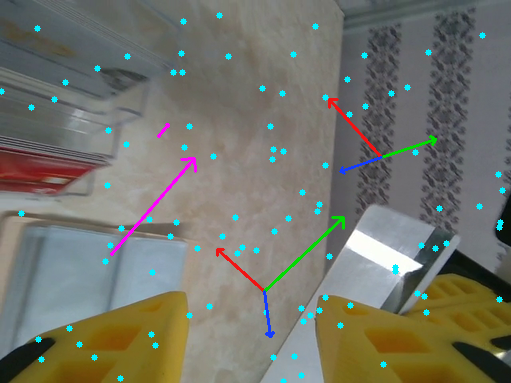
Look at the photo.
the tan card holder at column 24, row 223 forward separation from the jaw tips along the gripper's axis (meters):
0.099
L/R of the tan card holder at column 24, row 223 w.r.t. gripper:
left
